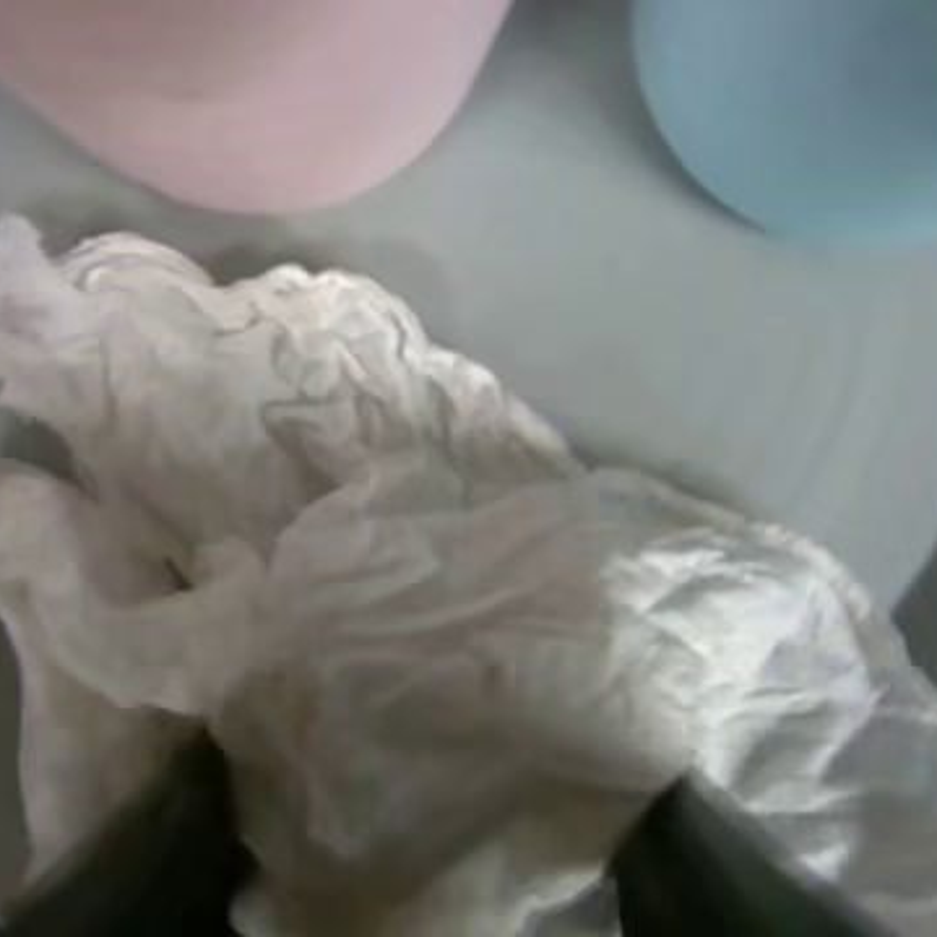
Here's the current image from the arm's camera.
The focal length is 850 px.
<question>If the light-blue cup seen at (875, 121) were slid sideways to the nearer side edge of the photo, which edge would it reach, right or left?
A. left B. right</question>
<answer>B</answer>
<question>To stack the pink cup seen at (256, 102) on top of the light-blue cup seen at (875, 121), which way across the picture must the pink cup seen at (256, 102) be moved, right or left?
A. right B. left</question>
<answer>A</answer>
